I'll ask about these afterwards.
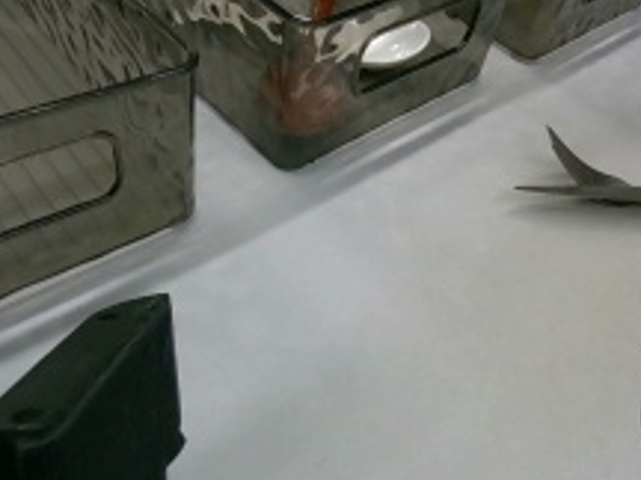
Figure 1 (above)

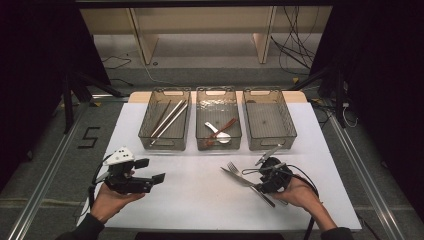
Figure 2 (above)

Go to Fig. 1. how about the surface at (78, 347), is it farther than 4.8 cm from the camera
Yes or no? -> Yes
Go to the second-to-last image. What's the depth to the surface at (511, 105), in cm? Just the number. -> 36.4
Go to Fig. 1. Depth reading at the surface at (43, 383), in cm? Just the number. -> 7.4
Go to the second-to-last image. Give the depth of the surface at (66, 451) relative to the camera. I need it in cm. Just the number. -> 6.5
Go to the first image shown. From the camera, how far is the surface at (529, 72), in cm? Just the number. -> 38.7
